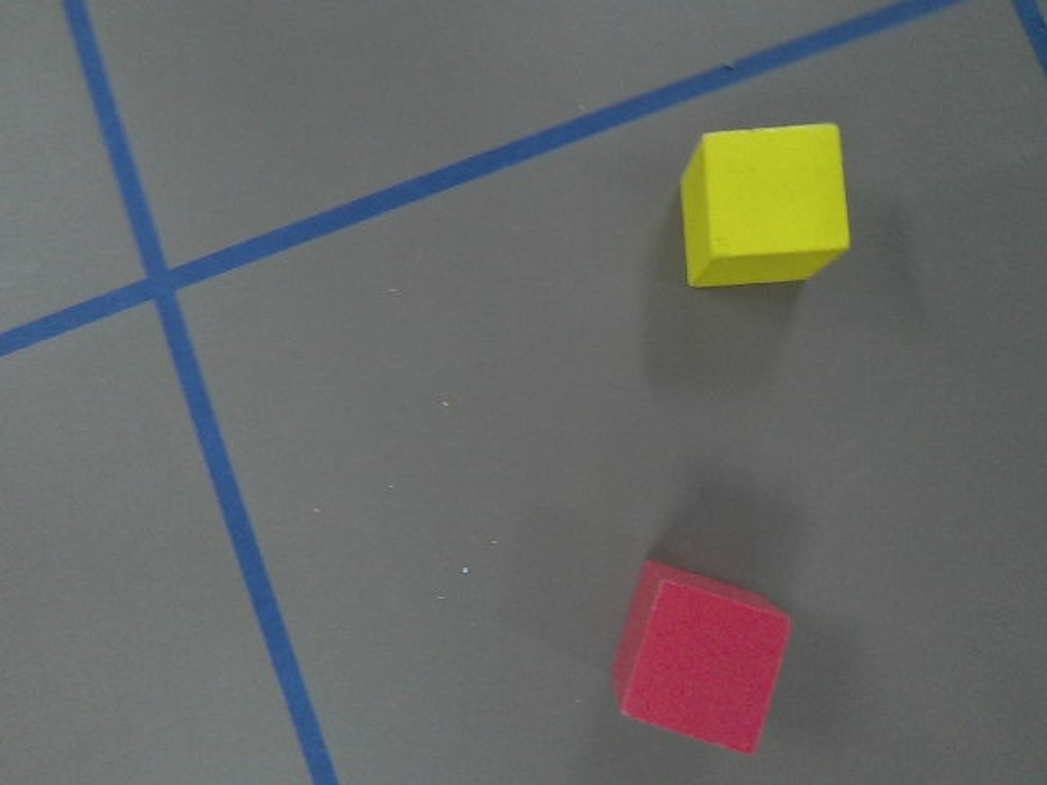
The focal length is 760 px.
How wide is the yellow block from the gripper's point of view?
6.2 centimetres.
